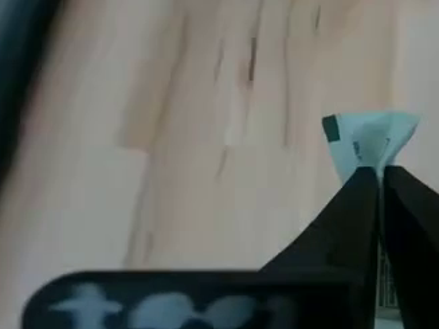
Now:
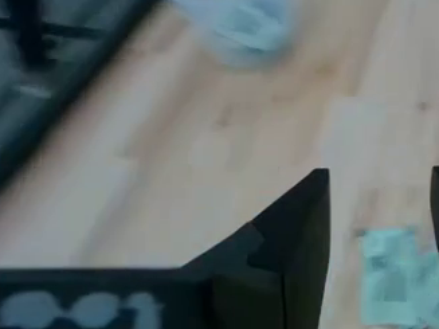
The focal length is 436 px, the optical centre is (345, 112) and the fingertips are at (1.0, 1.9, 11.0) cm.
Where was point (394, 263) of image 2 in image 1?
out of view
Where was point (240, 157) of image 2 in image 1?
[291, 122]
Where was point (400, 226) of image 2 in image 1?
out of view
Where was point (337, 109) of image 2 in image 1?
[412, 22]
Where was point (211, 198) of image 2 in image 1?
[268, 193]
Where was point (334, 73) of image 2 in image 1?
out of view
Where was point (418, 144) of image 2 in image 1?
out of view
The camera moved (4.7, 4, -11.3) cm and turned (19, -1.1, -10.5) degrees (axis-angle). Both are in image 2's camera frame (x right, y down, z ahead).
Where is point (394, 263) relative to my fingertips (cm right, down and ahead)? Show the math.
Same point in image 1: out of view, so can't triangulate
Depth by eye ~ 25.7 cm
Right of the camera = (x - centre x) * depth / focal length = (394 - 345) * 25.7 / 436 = 2.9 cm
Down from the camera = (y - centre y) * depth / focal length = (263 - 112) * 25.7 / 436 = 8.9 cm
Offset = (right, down, depth) - fingertips = (2.9, 8.9, 25.7) - (1.0, 1.9, 11.0) = (1.9, 7.0, 14.7) cm
Between the fingers? no
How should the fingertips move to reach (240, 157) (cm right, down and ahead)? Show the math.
Same point in image 1: (291, 122)
Lens distortion: small
Corrected for the turn = (291, 122) rotated by (-19, 1.1, 10.5) degrees = (282, 262)
Parallax in y = 262 - 157 = 105 px
Pixels from centre = 262 - 112 = 150 px
Depth = (focal length * move down - pixels from centre * move ahead) / parallax = (436 * 4 - 150 * (-11.3)) / 105 = (1744 - (-1695)) / 105 = 3439 / 105 = 32.8 cm
Right of the camera = (x - centre x) * depth / focal length = (240 - 345) * 32.8 / 436 = -7.9 cm
Down from the camera = (y - centre y) * depth / focal length = (157 - 112) * 32.8 / 436 = 3.4 cm
Offset = (right, down, depth) - fingertips = (-7.9, 3.4, 32.8) - (1.0, 1.9, 11.0) = (-8.9, 1.5, 21.8) cm
Between the fingers? no
